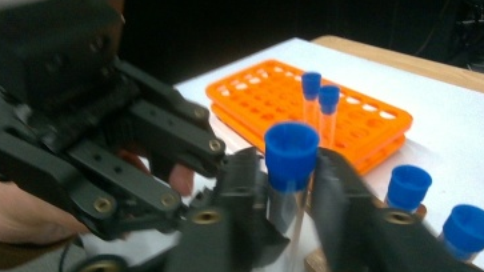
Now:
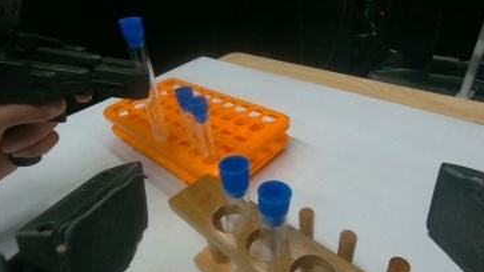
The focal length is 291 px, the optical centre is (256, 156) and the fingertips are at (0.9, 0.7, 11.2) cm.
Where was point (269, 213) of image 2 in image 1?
[465, 246]
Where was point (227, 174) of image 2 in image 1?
[402, 186]
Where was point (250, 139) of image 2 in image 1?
[367, 136]
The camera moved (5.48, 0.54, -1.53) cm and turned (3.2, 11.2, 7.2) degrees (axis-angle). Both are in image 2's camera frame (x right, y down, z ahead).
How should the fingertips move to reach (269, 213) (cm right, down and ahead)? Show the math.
Same point in image 1: (465, 246)
Lens distortion: small
Corrected for the turn = (465, 246) rotated by (-3.2, -11.2, -7.2) degrees = (400, 232)
Parallax in x = 400 − 269 = 131 px
Pixels from centre = 400 − 256 = 144 px
Depth = (focal length × move right − pixels from centre × move ahead) ÷ parallax = (291 × 5.48 − 144 × (-1.53)) ÷ 131 = (1594.68 − (-220.32)) ÷ 131 = 1815 ÷ 131 = 13.9 cm
Right of the camera = (x − centre x) × depth ÷ focal length = (269 − 256) × 13.9 ÷ 291 = 0.6 cm
Down from the camera = (y − centre y) × depth ÷ focal length = (213 − 156) × 13.9 ÷ 291 = 2.7 cm
From the fingertips = (right, down, depth) − fingertips = (0.6, 2.7, 13.9) − (0.9, 0.7, 11.2) = (-0.3, 2.0, 2.7) cm
Between the fingers? no
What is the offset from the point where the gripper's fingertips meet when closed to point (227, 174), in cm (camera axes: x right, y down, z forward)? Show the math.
Same point in image 1: (402, 186)
Lens distortion: small
Corrected for the turn = (402, 186) rotated by (-3.2, -11.2, -7.2) degrees = (340, 186)
Parallax in x = 340 − 227 = 113 px
Pixels from centre = 340 − 256 = 84 px
Depth = (focal length × move right − pixels from centre × move ahead) ÷ parallax = (291 × 5.48 − 84 × (-1.53)) ÷ 113 = (1594.68 − (-128.52)) ÷ 113 = 1723.2 ÷ 113 = 15.2 cm
Right of the camera = (x − centre x) × depth ÷ focal length = (227 − 256) × 15.2 ÷ 291 = -1.5 cm
Down from the camera = (y − centre y) × depth ÷ focal length = (174 − 156) × 15.2 ÷ 291 = 0.9 cm
From the fingertips = (right, down, depth) − fingertips = (-1.5, 0.9, 15.2) − (0.9, 0.7, 11.2) = (-2.4, 0.2, 4.0) cm
Between the fingers? no
